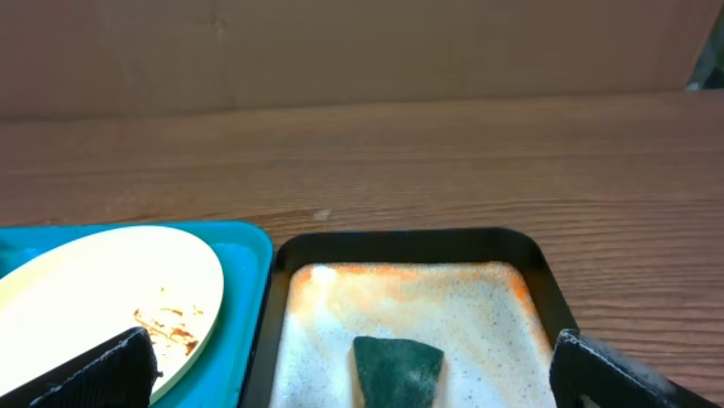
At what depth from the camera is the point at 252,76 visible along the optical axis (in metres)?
0.586

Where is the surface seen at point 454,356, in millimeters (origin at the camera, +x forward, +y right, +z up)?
(265, 59, -97)

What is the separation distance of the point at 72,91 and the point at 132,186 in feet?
0.874

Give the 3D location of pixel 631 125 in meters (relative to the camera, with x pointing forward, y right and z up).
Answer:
(0.528, 0.340, 0.099)

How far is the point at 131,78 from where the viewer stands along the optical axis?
0.588 metres

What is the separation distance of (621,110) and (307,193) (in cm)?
44.5

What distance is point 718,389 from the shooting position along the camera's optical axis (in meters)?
0.251

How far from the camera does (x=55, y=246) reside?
372 mm

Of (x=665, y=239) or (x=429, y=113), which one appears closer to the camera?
(x=665, y=239)

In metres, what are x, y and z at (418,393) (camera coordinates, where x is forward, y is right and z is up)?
(0.225, 0.031, -0.102)

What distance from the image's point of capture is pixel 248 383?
246 mm

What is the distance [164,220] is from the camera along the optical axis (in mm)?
406

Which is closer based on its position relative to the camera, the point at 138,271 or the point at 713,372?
the point at 713,372

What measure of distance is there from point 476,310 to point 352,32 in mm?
410

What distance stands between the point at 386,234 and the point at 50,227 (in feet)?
1.118

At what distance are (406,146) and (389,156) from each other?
0.032m

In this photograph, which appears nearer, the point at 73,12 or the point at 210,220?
the point at 210,220

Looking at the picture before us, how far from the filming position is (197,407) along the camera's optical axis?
248 millimetres

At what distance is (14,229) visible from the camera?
0.378m

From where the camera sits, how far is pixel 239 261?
34.9 centimetres

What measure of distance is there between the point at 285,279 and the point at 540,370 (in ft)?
0.606

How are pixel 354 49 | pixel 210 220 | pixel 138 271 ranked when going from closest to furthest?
pixel 138 271
pixel 210 220
pixel 354 49

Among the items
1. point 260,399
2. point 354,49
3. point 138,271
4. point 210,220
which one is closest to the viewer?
point 260,399
